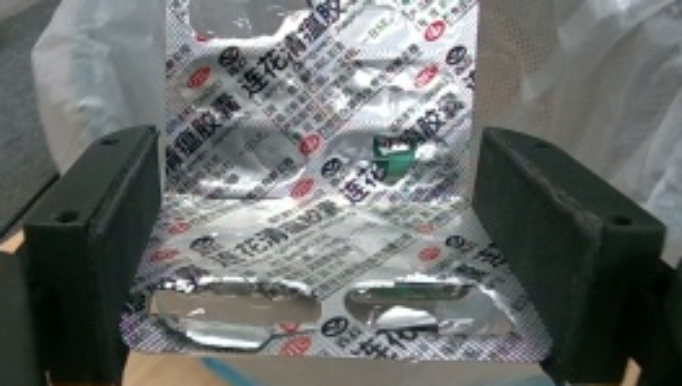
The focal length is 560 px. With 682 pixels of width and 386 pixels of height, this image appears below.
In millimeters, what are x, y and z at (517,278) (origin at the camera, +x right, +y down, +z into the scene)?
(30, 15, 101)

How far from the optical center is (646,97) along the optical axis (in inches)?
8.91

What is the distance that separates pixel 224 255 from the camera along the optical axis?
0.330ft

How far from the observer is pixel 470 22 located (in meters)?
0.135

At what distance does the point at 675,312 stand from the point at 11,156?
139.1 cm

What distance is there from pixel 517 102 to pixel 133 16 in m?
0.209

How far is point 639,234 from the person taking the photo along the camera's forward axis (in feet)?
0.260

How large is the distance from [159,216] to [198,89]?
3.2 centimetres

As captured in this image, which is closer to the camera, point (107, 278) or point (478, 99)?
point (107, 278)

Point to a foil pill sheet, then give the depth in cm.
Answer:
[322, 143], 13.1 cm

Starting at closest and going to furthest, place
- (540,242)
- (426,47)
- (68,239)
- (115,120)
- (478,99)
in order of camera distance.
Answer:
1. (68,239)
2. (540,242)
3. (426,47)
4. (115,120)
5. (478,99)

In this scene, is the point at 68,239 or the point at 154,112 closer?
the point at 68,239

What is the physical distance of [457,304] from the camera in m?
0.096

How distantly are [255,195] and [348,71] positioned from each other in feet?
0.119

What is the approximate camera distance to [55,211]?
0.075 m

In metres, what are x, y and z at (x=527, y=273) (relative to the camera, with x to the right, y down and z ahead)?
(0.031, 0.013, 0.098)

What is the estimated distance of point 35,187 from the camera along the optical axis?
117.6cm

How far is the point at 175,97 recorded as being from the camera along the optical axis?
127 mm
